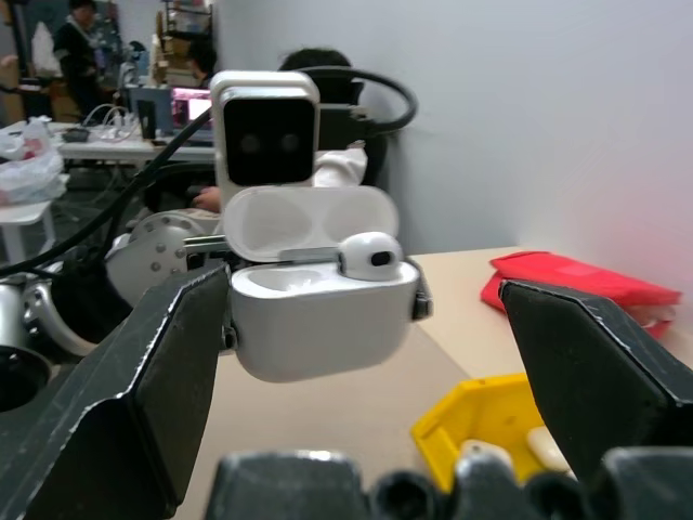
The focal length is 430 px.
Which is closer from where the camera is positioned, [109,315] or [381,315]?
[381,315]

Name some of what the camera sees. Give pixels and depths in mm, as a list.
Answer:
- case (324, 293): 119 mm

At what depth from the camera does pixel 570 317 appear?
76 millimetres

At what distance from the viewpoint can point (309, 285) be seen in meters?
0.12

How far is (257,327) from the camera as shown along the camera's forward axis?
4.77 inches

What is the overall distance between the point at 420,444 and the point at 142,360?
0.29 metres

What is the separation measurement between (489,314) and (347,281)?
522mm

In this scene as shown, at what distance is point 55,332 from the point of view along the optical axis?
0.831 feet

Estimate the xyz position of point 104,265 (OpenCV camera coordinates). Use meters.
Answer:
(-0.137, 0.004, 0.246)

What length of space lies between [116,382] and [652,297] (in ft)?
2.09

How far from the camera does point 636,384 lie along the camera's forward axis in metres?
0.06

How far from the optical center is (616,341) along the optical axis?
6.6cm

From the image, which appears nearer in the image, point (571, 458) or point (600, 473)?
point (600, 473)

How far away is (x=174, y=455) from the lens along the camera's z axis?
0.07 metres

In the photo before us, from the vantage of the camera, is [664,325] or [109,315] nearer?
[109,315]

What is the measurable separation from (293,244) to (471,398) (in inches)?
9.20

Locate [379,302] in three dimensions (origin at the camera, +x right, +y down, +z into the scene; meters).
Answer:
(0.011, 0.013, 0.126)

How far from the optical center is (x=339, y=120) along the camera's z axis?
0.21m
